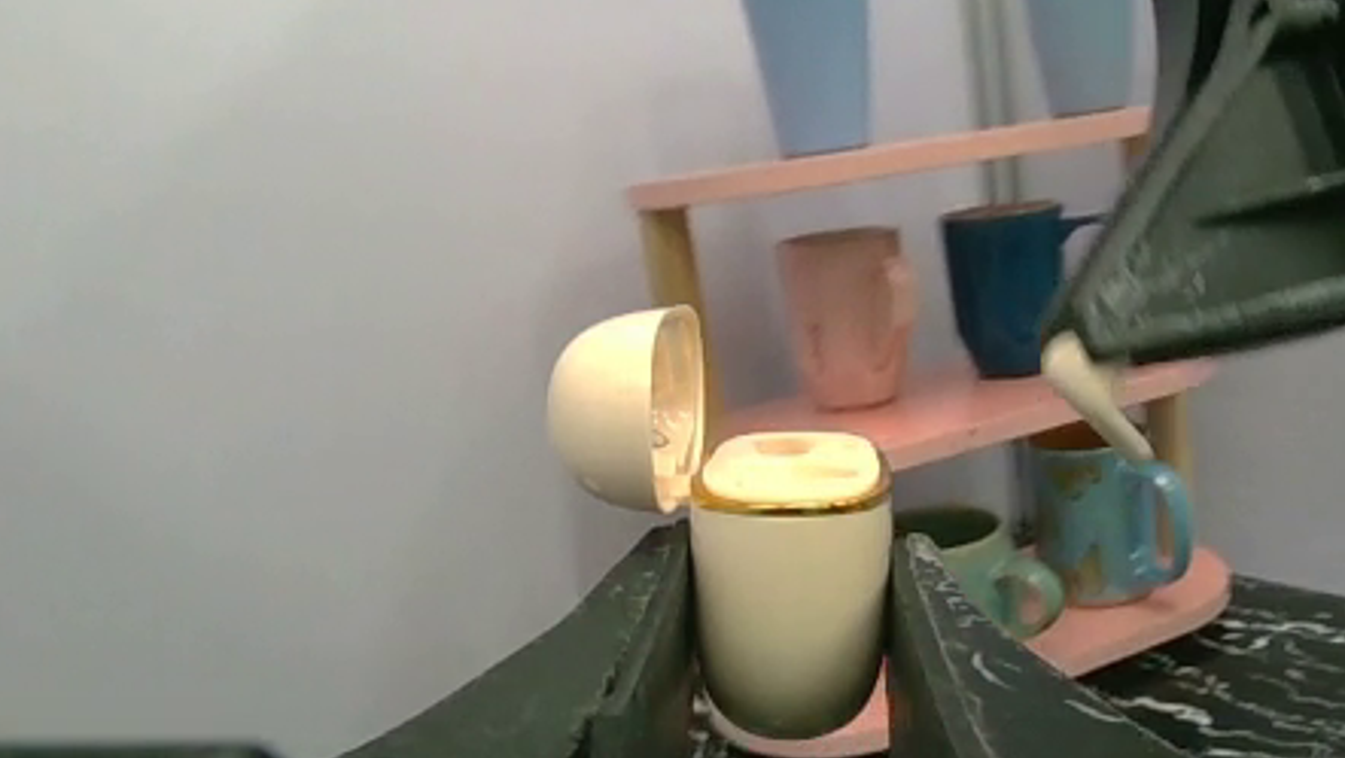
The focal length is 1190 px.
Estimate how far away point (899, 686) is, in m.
0.114
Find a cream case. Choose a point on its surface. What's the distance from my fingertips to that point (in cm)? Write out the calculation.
Where the fingertips would meet: pixel (786, 564), depth ≈ 14.9 cm
Cream case: pixel (786, 506), depth ≈ 12.1 cm
Ahead = object depth - fingertip depth = 12.1 - 14.9 = -2.8 cm
Right of the fingertips ≈ 0.0 cm
Down from the fingertips ≈ -0.9 cm
Distance = √(ahead² + right² + down²) = √((-2.8)² + 0.0² + (-0.9)²) = 2.9 cm
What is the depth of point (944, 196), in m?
1.038
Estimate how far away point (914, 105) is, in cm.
101.4
